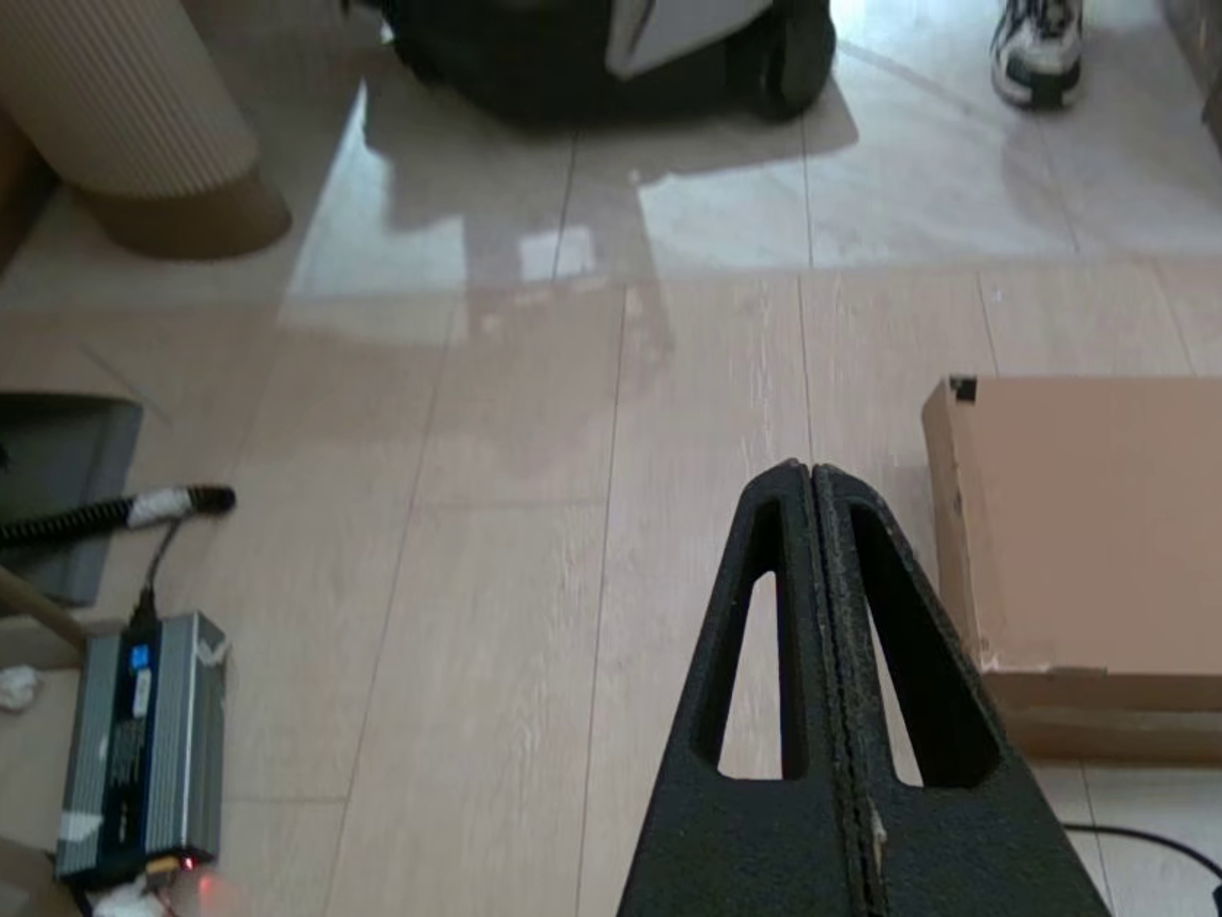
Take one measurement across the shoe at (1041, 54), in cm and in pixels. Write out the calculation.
True size ~ 11.5 cm
Opposite edges: (992, 54), (1079, 54)
Size in pixels = 1079 - 992 = 87 px
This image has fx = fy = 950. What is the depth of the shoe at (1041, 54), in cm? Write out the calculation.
Depth = focal length * true size / size in pixels = 950 * 11.5 / 87 = 125.6 cm
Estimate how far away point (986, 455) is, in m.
0.781
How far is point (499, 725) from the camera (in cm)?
82.8
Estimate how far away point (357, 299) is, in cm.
113.5
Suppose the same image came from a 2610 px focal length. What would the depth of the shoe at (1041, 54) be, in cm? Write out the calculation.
Depth = focal length * true size / size in pixels = 2610 * 11.5 / 87 = 345.0 cm
